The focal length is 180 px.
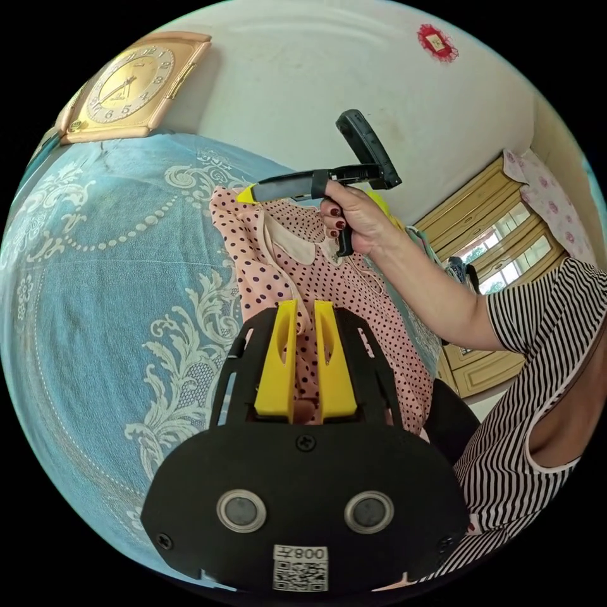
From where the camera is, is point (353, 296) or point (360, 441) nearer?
point (360, 441)

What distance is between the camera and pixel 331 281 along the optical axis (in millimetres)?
392

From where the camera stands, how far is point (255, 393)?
6.7 centimetres

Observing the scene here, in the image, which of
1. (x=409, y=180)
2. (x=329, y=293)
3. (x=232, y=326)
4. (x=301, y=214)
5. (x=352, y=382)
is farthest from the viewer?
(x=409, y=180)

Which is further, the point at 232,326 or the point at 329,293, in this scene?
the point at 329,293

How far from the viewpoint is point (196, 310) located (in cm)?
18.3

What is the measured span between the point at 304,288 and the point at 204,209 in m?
0.233

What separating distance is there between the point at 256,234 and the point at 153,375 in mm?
261

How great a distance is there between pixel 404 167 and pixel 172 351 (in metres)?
1.423

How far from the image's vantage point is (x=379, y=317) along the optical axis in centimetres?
43.0

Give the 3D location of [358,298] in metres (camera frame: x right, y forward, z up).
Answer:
(0.130, 0.421, 0.024)

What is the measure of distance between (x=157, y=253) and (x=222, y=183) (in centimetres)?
26.0

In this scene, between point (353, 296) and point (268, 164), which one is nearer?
point (353, 296)

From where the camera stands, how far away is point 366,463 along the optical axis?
40mm

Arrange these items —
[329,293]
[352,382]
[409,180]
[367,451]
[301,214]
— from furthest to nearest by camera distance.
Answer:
[409,180] → [301,214] → [329,293] → [352,382] → [367,451]

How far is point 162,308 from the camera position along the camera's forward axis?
15.7 cm

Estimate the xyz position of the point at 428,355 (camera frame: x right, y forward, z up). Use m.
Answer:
(0.501, 0.606, -0.191)

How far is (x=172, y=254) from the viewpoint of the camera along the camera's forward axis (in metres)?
0.188

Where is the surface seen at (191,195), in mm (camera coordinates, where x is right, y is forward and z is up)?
(-214, 250, 211)

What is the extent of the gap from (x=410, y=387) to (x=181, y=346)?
0.500 m

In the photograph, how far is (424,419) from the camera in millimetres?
373

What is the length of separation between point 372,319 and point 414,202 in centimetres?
150.6

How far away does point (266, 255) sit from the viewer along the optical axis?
28.1 centimetres
